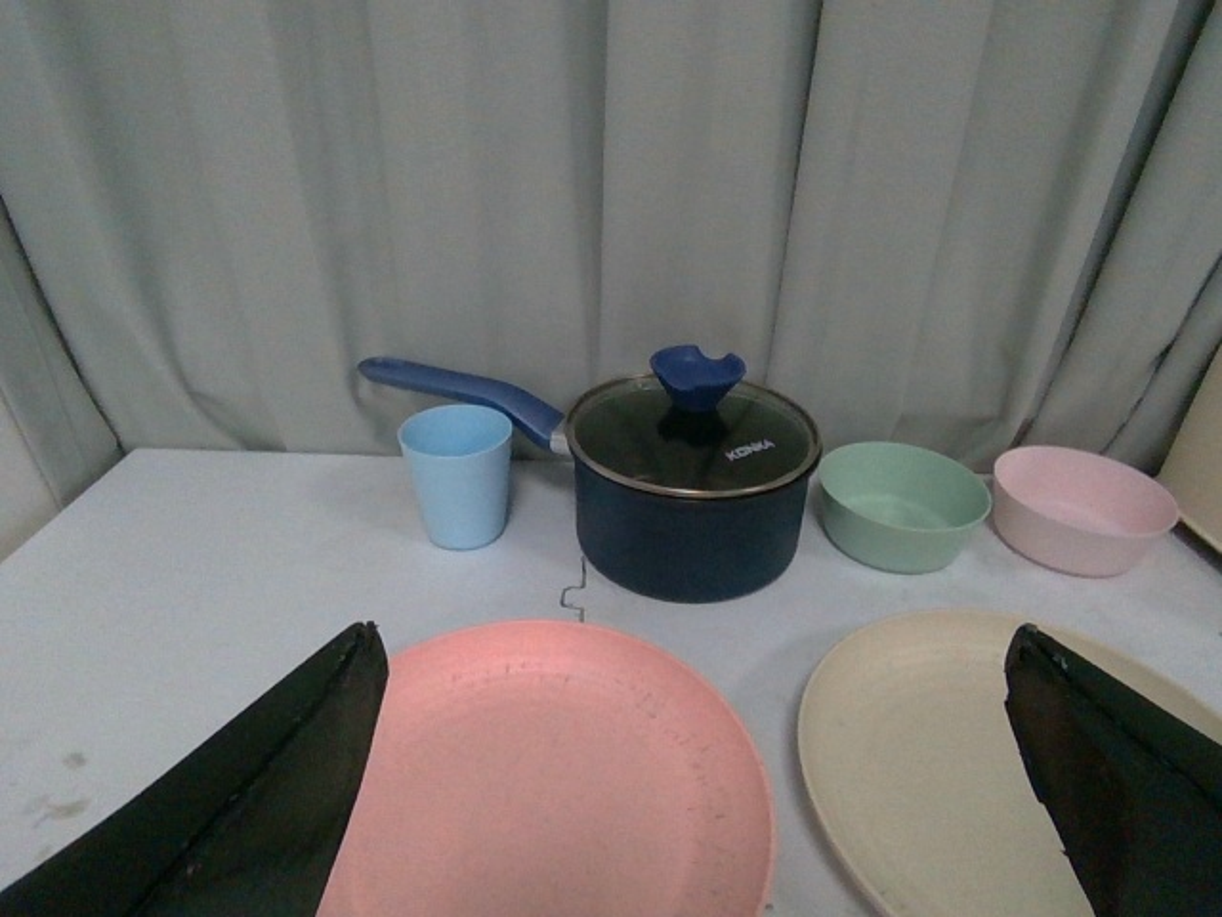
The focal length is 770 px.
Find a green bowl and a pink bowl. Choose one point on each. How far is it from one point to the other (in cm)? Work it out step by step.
Green bowl: pixel (902, 507), depth: about 60.3 cm
Pink bowl: pixel (1062, 491), depth: about 61.1 cm
Difference across the image: about 13.4 cm
Depth difference = 61.1 - 60.3 = 0.8 cm
Straight-line distance = sqrt(difference across the image^2 + depth difference^2) = sqrt(13.4^2 + 0.8^2) = 13.4 cm
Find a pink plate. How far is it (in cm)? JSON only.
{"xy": [562, 772], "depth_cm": 38.6}
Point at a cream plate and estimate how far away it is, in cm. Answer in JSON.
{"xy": [923, 797], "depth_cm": 37.4}
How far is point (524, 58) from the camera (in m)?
0.465
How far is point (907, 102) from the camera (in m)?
0.466
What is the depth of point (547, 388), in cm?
60.2
